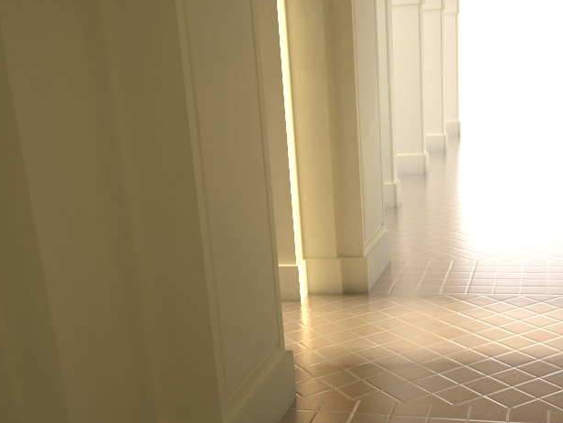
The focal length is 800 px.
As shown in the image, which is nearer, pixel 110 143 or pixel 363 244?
pixel 110 143

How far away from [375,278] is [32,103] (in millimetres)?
6277

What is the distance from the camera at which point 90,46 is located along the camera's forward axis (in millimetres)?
4696

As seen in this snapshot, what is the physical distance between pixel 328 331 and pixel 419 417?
2221mm

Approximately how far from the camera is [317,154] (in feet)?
30.2

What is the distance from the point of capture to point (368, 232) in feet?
31.8

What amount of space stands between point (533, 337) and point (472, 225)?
5.11 metres

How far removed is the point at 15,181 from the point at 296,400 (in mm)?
3310

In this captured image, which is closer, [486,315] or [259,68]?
[259,68]

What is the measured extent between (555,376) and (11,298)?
4.50m

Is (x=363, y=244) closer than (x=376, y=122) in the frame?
Yes

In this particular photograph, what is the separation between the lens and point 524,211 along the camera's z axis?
43.5 feet

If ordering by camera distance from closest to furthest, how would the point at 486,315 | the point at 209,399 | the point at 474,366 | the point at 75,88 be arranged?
the point at 75,88 → the point at 209,399 → the point at 474,366 → the point at 486,315

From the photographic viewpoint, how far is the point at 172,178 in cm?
494

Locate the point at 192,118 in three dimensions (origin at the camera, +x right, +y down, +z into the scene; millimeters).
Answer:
(-526, -541, 4887)

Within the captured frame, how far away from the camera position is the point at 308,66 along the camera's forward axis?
9063 millimetres

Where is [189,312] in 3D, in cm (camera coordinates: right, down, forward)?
(-59, 65, 510)

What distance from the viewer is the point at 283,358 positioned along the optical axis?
251 inches

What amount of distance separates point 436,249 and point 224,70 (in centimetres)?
652

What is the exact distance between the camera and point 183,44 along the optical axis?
480cm

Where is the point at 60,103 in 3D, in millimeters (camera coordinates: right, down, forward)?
(-1163, -561, 4392)

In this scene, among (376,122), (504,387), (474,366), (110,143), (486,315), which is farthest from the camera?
(376,122)

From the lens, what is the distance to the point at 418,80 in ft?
58.1
